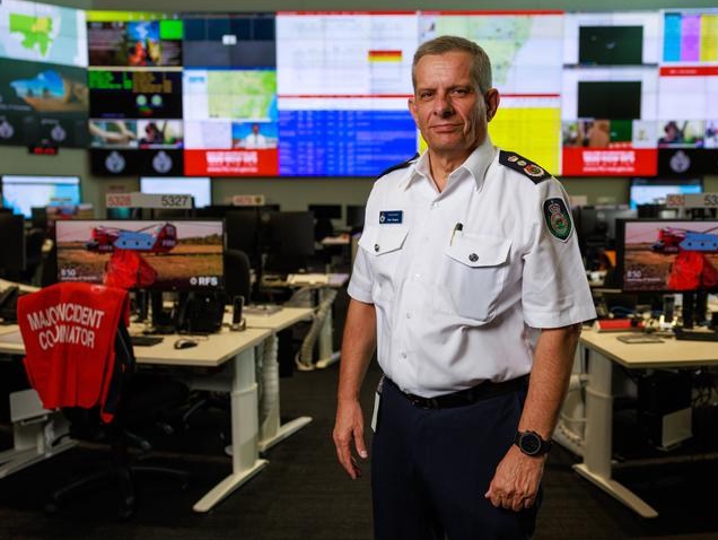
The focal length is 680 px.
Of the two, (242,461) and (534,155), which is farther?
(534,155)

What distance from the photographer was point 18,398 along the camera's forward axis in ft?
10.8

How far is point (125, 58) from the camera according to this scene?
8.53m

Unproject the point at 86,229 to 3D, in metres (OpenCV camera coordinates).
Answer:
(-1.28, -0.19, 3.22)

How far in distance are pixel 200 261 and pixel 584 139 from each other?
6.51 metres

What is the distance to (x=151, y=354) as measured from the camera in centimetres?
276

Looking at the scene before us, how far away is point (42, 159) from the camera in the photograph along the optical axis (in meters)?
8.59

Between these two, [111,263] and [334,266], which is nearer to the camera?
[111,263]

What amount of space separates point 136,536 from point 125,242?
1.28m

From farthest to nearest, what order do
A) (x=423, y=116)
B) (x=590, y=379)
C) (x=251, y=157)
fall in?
(x=251, y=157)
(x=590, y=379)
(x=423, y=116)

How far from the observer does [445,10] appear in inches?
334

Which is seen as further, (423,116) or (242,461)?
(242,461)

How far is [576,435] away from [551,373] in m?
2.34

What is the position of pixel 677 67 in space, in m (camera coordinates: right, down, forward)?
(3.86, -2.45, 8.29)

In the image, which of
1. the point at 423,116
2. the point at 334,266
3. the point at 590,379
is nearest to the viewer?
the point at 423,116

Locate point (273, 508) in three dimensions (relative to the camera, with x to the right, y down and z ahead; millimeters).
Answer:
(-353, 989, 2836)

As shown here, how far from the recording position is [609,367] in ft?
9.66

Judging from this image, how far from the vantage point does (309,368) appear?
16.6 ft

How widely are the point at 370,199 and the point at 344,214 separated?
7510mm

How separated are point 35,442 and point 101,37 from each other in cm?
651

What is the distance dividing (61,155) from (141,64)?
5.08ft

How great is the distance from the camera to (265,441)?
3.51 metres

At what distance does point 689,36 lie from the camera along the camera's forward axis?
27.2 ft
